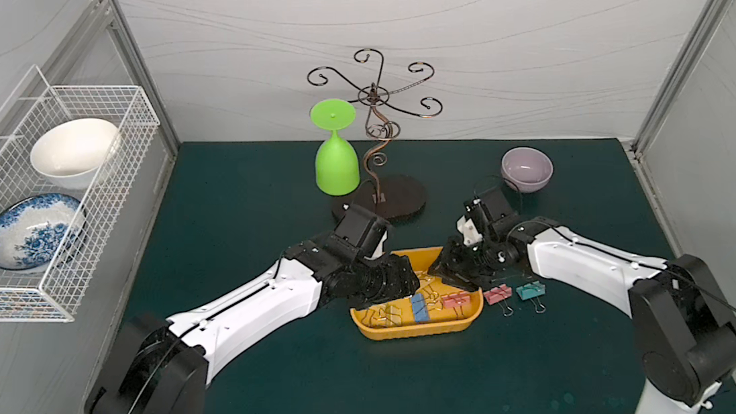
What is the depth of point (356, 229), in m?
0.676
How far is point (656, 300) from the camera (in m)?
0.497
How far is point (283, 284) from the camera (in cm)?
56.6
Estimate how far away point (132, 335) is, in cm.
45.1
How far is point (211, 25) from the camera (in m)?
1.006
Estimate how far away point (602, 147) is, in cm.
122.4
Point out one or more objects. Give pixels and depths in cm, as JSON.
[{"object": "green plastic goblet", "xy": [337, 170], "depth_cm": 88.5}, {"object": "bronze wire cup stand", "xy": [381, 126], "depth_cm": 94.8}]
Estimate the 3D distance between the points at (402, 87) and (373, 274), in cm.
34.6
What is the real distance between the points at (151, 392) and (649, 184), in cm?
119.7
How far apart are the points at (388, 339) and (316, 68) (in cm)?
51.7
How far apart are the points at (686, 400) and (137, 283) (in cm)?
94.9
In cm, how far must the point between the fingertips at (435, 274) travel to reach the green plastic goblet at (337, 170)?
27.0
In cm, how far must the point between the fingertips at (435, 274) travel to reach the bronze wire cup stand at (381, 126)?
30.1
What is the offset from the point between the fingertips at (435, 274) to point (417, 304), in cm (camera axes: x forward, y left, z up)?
1.3, 3.4, -6.2
